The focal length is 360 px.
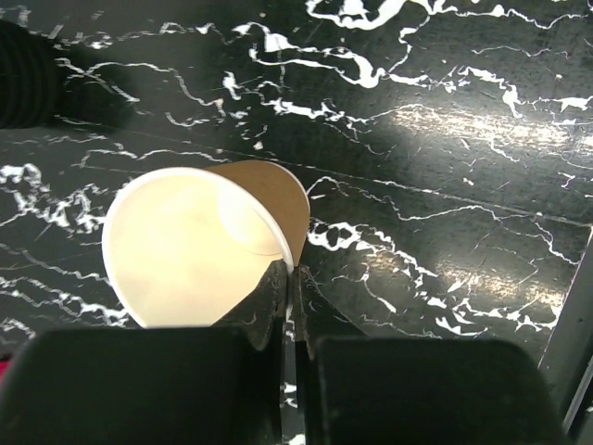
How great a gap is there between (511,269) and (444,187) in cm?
8.1

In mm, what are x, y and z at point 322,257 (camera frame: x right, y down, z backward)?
(21, 27, -309)

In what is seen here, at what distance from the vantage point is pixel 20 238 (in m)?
0.391

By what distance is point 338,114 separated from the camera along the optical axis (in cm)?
28.0

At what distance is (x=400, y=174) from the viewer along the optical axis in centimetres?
27.9

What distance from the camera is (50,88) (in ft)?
1.037

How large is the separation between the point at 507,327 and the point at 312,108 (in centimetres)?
23.3

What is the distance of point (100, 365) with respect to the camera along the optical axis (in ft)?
0.104

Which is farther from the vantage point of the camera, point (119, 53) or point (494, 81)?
point (119, 53)

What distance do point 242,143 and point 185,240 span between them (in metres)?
0.133

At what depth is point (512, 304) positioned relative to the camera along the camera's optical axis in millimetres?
280

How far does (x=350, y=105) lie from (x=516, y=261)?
0.174 metres

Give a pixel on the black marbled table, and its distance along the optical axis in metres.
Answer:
(445, 185), 0.273 metres

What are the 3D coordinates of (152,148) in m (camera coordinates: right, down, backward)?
(-0.132, -0.070, -0.326)

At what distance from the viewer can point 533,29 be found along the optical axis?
0.779 feet

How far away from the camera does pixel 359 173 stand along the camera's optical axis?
11.27 inches

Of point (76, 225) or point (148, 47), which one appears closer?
point (148, 47)

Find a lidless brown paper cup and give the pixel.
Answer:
(185,249)

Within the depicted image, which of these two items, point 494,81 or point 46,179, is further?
point 46,179
